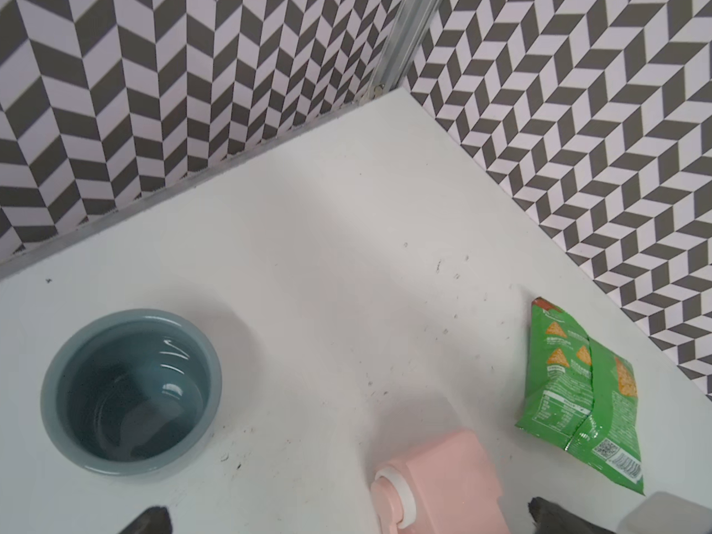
| the pink sharpener at pixel (x=436, y=487) z distance from camera (mm) | 235 |
| lateral gap from the jaws to the chips bag at pixel (x=580, y=402) (mm) | right by 225 |
| remaining end effector advance to the chips bag at pixel (x=580, y=402) (mm) | 201 |
